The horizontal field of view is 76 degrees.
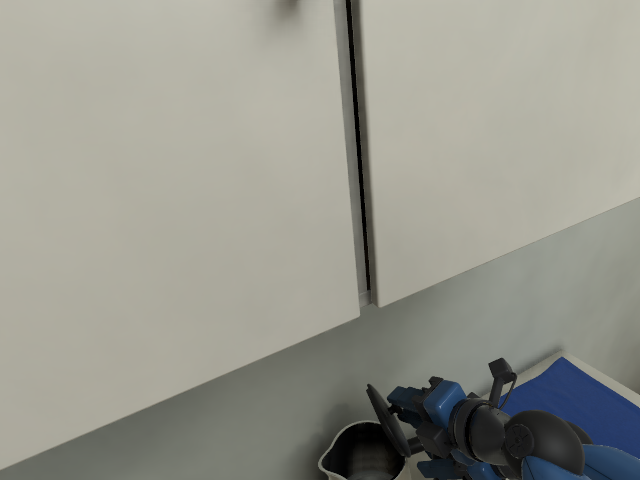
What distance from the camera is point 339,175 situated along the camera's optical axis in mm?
267

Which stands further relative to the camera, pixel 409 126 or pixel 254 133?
pixel 409 126

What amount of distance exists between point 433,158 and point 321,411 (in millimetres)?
583

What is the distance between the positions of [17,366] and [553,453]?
0.441 meters

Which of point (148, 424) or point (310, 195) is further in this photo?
point (148, 424)

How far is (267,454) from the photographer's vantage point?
71.5cm

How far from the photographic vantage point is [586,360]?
119.2cm

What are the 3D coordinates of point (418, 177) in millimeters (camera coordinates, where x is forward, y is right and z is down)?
(299, 72, -46)

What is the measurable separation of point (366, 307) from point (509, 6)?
507 millimetres

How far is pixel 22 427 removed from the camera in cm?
22.8

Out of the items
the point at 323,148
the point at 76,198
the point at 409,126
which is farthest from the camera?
the point at 409,126

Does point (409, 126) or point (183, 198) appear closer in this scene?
point (183, 198)

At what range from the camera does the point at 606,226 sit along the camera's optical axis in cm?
98.5

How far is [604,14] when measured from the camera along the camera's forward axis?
0.332 metres

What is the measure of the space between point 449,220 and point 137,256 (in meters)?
0.232

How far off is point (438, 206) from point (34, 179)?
260mm

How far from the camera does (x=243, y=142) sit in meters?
0.231

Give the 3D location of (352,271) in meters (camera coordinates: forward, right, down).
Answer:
(0.301, 0.024, 0.023)

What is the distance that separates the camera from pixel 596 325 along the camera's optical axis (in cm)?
114.4

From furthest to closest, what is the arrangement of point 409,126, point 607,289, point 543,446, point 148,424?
1. point 607,289
2. point 148,424
3. point 543,446
4. point 409,126

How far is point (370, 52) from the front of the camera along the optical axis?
248 millimetres

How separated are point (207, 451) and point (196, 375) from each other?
465 mm

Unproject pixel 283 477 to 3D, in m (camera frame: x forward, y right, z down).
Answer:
(0.755, -0.068, 0.440)
